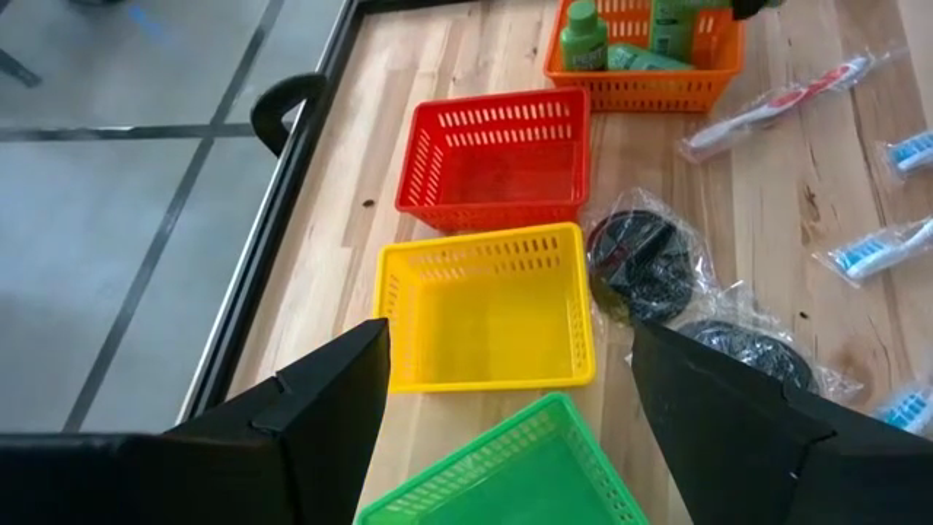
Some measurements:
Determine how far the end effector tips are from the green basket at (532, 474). About 24.6 centimetres from the green basket at (532, 474).
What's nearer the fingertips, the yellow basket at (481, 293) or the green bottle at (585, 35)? It's the yellow basket.
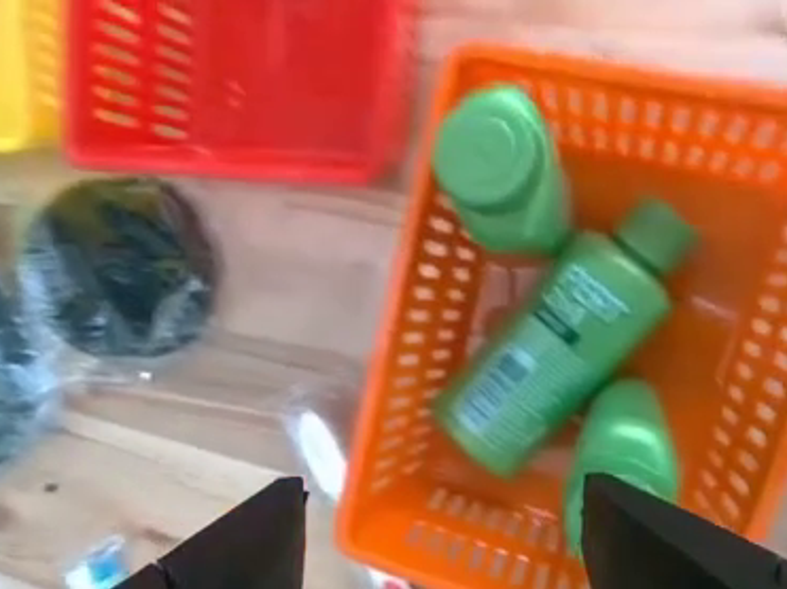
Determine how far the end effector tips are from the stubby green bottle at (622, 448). About 8.3 centimetres from the stubby green bottle at (622, 448).
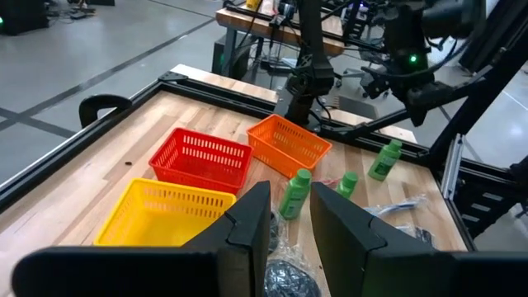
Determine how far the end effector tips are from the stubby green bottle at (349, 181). About 34.0 centimetres from the stubby green bottle at (349, 181).
